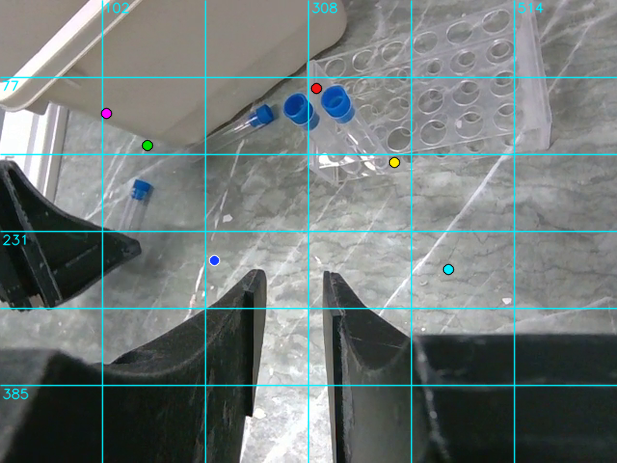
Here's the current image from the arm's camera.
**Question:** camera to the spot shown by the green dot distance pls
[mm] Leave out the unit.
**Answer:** 384

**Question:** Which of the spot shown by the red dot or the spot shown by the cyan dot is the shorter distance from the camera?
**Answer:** spot shown by the cyan dot

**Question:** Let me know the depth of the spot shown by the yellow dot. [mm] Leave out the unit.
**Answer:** 269

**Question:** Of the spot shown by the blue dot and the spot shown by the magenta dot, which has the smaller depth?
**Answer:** spot shown by the magenta dot

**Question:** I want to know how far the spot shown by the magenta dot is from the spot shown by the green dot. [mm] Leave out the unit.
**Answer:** 115

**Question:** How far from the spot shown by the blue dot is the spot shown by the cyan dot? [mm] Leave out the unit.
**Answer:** 173

